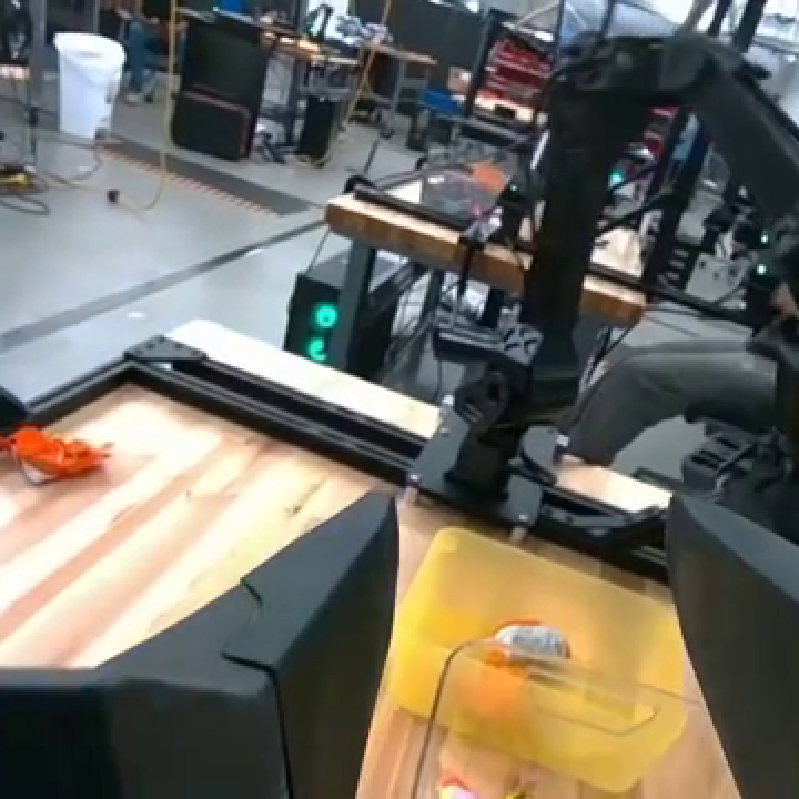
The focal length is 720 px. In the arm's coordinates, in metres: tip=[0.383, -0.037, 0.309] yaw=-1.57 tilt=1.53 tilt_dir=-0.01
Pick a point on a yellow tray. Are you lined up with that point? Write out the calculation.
Yellow tray: pixel (587, 717)
Spot straight below the gripper: below the picture
Error right in the picture ≈ 0.128 m
Error up in the picture ≈ 0.226 m
Picture right, in the arm's axes = (cos(yaw), sin(yaw)) = (cos(-1.57), sin(-1.57)) = (0.001, -1.000)
Picture up, in the arm's axes = (-sin(yaw), cos(yaw)) = (1.000, 0.001)
Move = error right · picture right + error up · picture up = 0.128 · (0.001, -1.000) + 0.226 · (1.000, 0.001) = (0.226, -0.128) m
Target = tip + move = (0.383, -0.037) + (0.226, -0.128) = (0.609, -0.165) m
Length of the move = √(0.226² + (-0.128)²) = 0.260 m
Lined up (within 0.02 m)? 0.260 ≥ 0.02, so no
